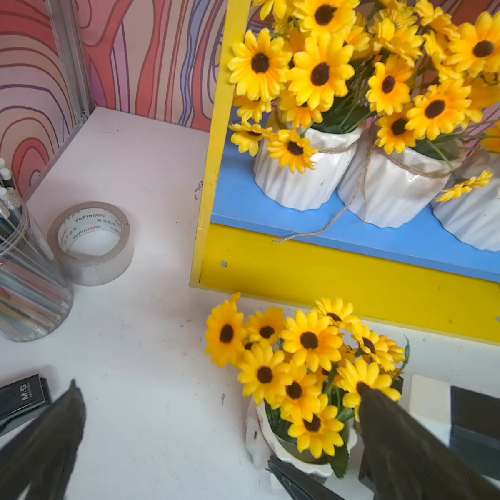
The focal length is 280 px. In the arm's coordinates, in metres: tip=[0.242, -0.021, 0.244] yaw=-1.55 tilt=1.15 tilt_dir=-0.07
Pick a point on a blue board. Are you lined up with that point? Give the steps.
Blue board: pixel (419, 243)
Spot straight below the gripper: (175, 456)
Gap right in the image ≈ 0.229 m
Gap up in the image ≈ 0.163 m
Image right, in the arm's axes = (cos(yaw), sin(yaw)) = (cos(-1.55), sin(-1.55)) = (0.021, -1.000)
Image up, in the arm's axes = (-sin(yaw), cos(yaw)) = (1.000, 0.021)
Move = gap right * image right + gap up * image up = 0.229 * (0.021, -1.000) + 0.163 * (1.000, 0.021) = (0.168, -0.226) m
Target = tip + move = (0.242, -0.021) + (0.168, -0.226) = (0.410, -0.247) m
Distance to move = sqrt(0.168^2 + (-0.226)^2) = 0.282 m
Lined up (within 0.02 m)? 0.282 >= 0.02, so no
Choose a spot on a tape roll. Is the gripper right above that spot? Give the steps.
Tape roll: pixel (88, 269)
Spot straight below the gripper: (175, 456)
Gap right in the image ≈ -0.121 m
Gap up in the image ≈ 0.169 m
Image right, in the arm's axes = (cos(yaw), sin(yaw)) = (cos(-1.55), sin(-1.55)) = (0.021, -1.000)
Image up, in the arm's axes = (-sin(yaw), cos(yaw)) = (1.000, 0.021)
Move = gap right * image right + gap up * image up = -0.121 * (0.021, -1.000) + 0.169 * (1.000, 0.021) = (0.166, 0.125) m
Target = tip + move = (0.242, -0.021) + (0.166, 0.125) = (0.408, 0.104) m
Distance to move = sqrt(0.166^2 + 0.125^2) = 0.208 m
Lined up (within 0.02 m)? 0.208 >= 0.02, so no
